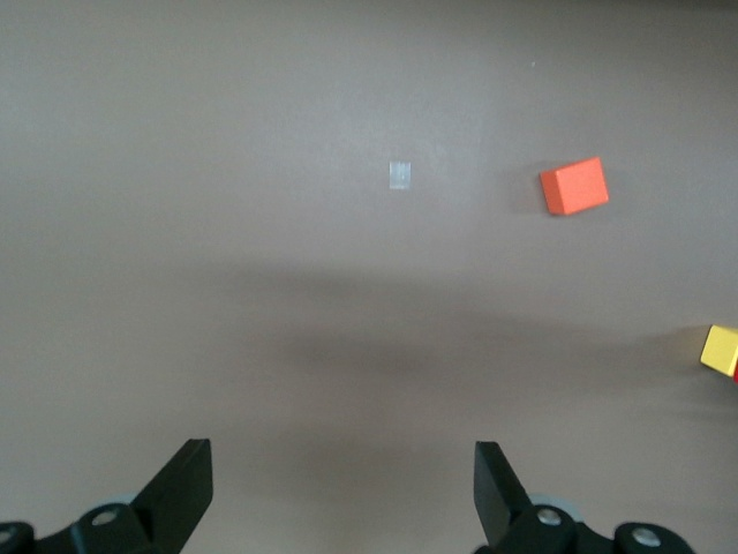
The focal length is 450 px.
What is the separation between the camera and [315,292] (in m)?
0.548

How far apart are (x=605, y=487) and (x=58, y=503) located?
0.743 meters

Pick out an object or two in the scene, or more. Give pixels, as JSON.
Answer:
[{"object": "yellow cube", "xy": [722, 349]}]

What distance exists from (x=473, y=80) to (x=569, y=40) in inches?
4.46

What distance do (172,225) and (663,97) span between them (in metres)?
0.590

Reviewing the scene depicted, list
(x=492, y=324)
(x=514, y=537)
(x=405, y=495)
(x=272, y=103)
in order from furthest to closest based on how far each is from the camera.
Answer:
(x=405, y=495) > (x=492, y=324) > (x=272, y=103) > (x=514, y=537)

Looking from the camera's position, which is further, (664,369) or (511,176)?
(664,369)

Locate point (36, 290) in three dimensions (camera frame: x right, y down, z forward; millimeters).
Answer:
(-418, 10, 550)

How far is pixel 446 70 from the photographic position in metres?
0.501

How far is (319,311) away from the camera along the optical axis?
0.552 metres

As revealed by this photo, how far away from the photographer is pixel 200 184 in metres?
0.525

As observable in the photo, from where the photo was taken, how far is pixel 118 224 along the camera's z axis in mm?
534

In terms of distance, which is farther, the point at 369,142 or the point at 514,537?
the point at 369,142

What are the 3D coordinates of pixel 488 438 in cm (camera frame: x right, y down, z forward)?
(15.1, 20.4, 58.2)

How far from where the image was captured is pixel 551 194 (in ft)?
1.645

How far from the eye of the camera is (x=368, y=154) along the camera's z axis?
20.38 inches

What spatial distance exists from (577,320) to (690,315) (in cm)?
14.1

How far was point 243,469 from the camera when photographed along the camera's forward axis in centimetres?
59.3
